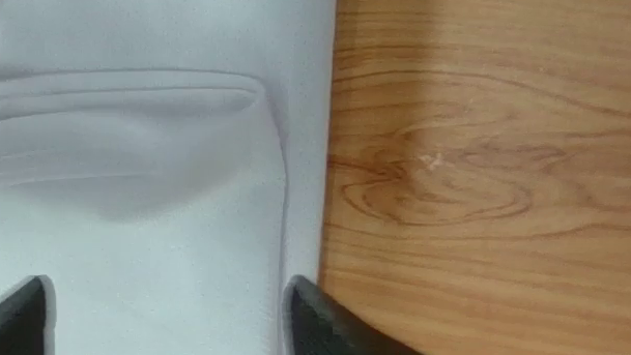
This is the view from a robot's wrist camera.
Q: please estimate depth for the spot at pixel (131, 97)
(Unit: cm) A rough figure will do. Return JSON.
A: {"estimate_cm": 17}
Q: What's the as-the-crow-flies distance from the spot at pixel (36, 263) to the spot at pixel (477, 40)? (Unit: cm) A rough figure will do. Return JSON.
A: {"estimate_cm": 13}
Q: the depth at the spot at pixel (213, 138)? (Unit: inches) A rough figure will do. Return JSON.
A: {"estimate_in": 7}
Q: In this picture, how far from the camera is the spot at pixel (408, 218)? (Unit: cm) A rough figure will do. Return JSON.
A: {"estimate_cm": 18}
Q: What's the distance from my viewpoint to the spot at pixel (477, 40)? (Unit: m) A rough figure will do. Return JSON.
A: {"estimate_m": 0.17}
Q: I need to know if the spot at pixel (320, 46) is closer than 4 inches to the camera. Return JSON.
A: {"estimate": false}
